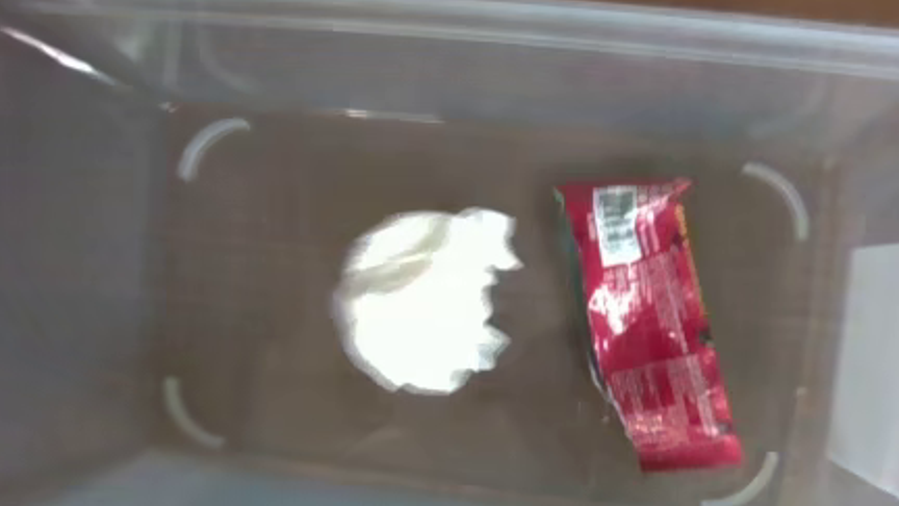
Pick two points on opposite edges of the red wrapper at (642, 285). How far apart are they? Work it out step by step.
Actual size ≈ 11.9 cm
Edge pixels: (622, 182), (677, 467)
Size in the image = √((677 − 622)² + (467 − 182)²) = 290 px
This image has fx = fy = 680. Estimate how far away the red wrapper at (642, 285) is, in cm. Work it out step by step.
Distance from the camera = focal length × actual size ÷ size in the image = 680 × 11.9 ÷ 290 = 27.9 cm
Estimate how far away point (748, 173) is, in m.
0.28
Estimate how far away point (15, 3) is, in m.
0.21
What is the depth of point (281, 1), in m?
0.20
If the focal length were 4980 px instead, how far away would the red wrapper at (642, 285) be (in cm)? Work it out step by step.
Distance from the camera = focal length × actual size ÷ size in the image = 4980 × 11.9 ÷ 290 = 204.4 cm
